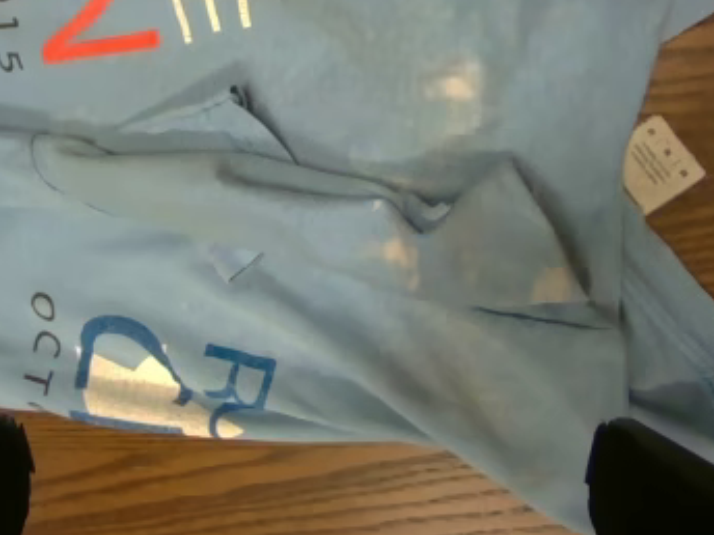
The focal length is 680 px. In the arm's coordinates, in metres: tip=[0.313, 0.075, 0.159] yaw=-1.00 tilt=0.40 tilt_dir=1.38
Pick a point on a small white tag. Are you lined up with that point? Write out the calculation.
Small white tag: pixel (661, 169)
Going straight down, the gripper lands at: (428, 253)
Error right in the image ≈ 0.073 m
Error up in the image ≈ 0.027 m
Image right, in the arm's axes = (cos(yaw), sin(yaw)) = (cos(-1.00), sin(-1.00)) = (0.540, -0.841)
Image up, in the arm's axes = (-sin(yaw), cos(yaw)) = (0.841, 0.540)
Move = error right * image right + error up * image up = 0.073 * (0.540, -0.841) + 0.027 * (0.841, 0.540) = (0.062, -0.047) m
Target = tip + move = (0.313, 0.075) + (0.062, -0.047) = (0.375, 0.028) m
Length of the move = sqrt(0.062^2 + (-0.047)^2) = 0.078 m
Lined up (within 0.02 m)? 0.078 >= 0.02, so no
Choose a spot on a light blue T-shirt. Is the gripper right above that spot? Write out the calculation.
Light blue T-shirt: pixel (210, 202)
Going straight down, the gripper lands at: (428, 253)
Error right in the image ≈ -0.081 m
Error up in the image ≈ 0.011 m
Image right, in the arm's axes = (cos(yaw), sin(yaw)) = (cos(-1.00), sin(-1.00)) = (0.540, -0.841)
Image up, in the arm's axes = (-sin(yaw), cos(yaw)) = (0.841, 0.540)
Move = error right * image right + error up * image up = -0.081 * (0.540, -0.841) + 0.011 * (0.841, 0.540) = (-0.034, 0.074) m
Target = tip + move = (0.313, 0.075) + (-0.034, 0.074) = (0.279, 0.149) m
Length of the move = sqrt((-0.034)^2 + 0.074^2) = 0.081 m
Lined up (within 0.02 m)? 0.081 >= 0.02, so no
